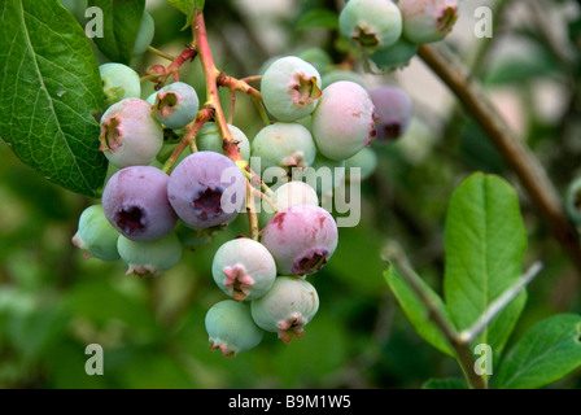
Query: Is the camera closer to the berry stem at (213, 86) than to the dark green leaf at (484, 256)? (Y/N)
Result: Y
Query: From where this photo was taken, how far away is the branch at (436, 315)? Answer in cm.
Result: 14.6 centimeters
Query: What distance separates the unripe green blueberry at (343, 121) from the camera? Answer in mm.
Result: 164 millimeters
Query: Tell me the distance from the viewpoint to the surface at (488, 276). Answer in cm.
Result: 19.8 centimeters
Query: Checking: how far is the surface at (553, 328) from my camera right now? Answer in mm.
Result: 192 millimeters
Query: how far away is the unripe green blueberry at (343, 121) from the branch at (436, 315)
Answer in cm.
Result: 3.6 centimeters
